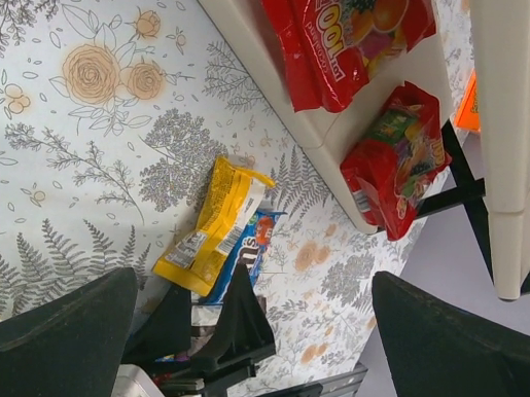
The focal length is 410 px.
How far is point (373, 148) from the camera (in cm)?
45.6
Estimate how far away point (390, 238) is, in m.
0.54
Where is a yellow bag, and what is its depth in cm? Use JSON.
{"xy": [192, 262], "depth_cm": 39.0}
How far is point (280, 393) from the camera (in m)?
0.67
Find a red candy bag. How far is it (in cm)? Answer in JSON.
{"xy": [339, 26], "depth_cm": 32.7}
